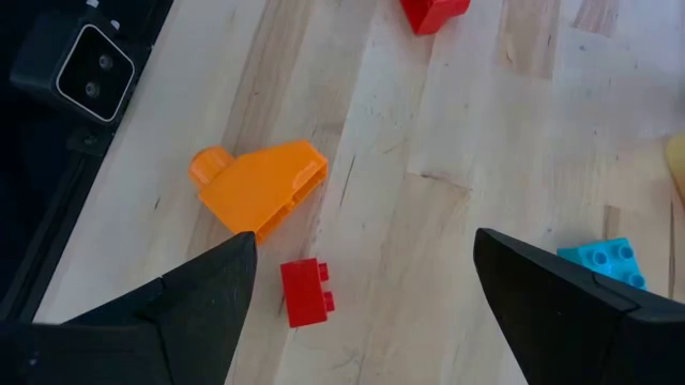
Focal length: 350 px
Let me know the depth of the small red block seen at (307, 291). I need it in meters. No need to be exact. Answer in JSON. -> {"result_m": 0.18}
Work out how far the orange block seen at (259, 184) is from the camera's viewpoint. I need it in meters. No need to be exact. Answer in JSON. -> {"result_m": 0.19}
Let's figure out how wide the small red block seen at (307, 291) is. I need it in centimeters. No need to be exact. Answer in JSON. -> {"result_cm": 2}
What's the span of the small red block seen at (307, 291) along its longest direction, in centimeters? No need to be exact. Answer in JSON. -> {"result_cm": 3}
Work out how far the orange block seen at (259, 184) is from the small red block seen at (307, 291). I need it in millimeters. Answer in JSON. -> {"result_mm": 62}
